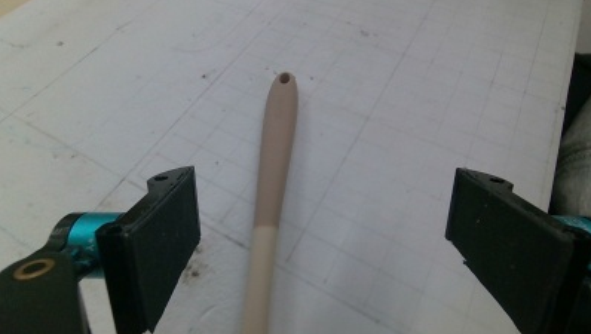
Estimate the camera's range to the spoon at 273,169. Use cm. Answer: From where the picture was taken, the spoon at 273,169 is about 20.8 cm away.
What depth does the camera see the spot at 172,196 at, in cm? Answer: Relative to the camera, the spot at 172,196 sits at a depth of 8.3 cm.
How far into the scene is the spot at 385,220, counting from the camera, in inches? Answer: Measured from the camera, the spot at 385,220 is 7.6 in away.
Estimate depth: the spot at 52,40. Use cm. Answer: From where the picture was taken, the spot at 52,40 is about 29.7 cm away.
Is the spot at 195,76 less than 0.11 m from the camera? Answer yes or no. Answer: no
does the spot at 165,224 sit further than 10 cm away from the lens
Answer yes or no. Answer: no
